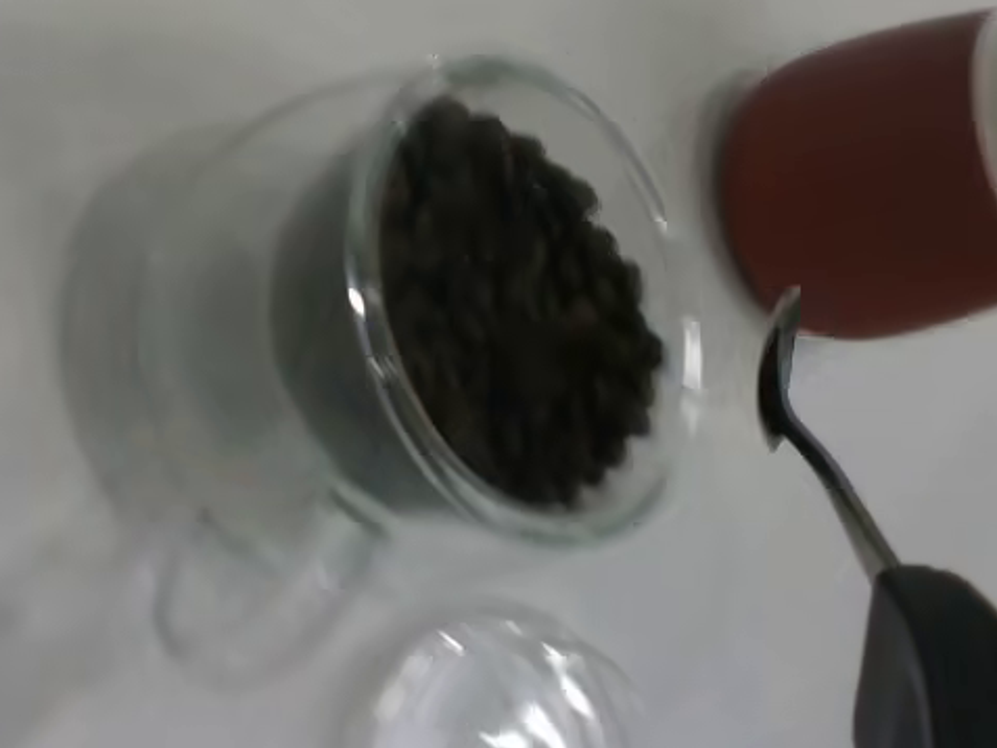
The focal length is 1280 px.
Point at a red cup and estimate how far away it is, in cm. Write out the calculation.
Location: (906, 178)
Edges: (861, 39), (942, 320)
Apparent size = sqrt((942 - 861)^2 + (320 - 39)^2) = 292 px
Actual size ≈ 8.6 cm
Distance = focal length * actual size / apparent size = 1280 * 8.6 / 292 = 37.7 cm
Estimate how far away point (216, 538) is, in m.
0.263
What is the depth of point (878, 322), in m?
0.392
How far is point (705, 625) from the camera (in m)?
0.375
